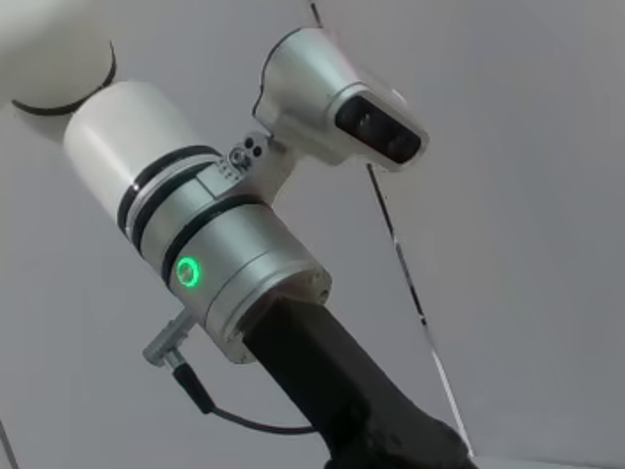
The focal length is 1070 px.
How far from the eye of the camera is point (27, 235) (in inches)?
37.28

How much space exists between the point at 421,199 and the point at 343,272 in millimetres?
109

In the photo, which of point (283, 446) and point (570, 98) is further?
point (283, 446)

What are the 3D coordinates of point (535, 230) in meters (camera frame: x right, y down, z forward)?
(0.184, -0.004, 0.882)

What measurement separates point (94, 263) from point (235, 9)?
276 mm

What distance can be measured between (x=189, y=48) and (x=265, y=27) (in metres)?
0.08

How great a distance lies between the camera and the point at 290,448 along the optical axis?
1.02 meters

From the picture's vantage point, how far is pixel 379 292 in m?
1.07

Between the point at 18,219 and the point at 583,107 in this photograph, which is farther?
the point at 18,219

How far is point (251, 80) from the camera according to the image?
3.397 feet

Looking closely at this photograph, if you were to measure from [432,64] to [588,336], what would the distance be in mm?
270

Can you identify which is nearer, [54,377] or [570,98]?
[570,98]

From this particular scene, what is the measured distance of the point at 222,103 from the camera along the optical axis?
1.02 metres

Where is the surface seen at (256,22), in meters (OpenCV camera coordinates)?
(-0.053, -0.203, 1.042)

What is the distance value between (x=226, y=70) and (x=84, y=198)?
18.2 centimetres

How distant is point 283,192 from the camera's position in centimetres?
104.1

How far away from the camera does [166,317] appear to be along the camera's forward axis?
989mm

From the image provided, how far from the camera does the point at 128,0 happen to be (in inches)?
39.15

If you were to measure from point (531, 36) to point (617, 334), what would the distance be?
241 mm

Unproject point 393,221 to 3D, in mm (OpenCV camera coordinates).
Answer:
(81, -13, 1075)

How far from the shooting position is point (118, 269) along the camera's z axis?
38.40 inches
